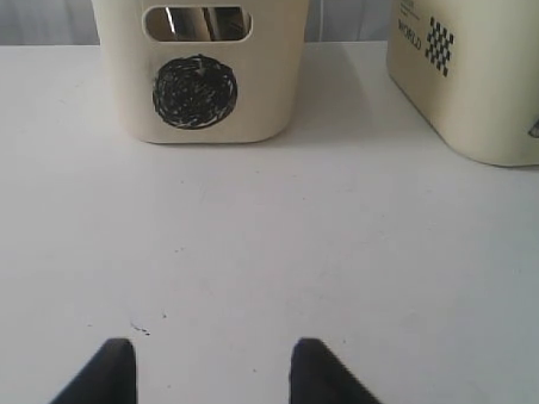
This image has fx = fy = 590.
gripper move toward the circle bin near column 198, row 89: 0.3 in to the left, 0.4 in up and 14.4 in forward
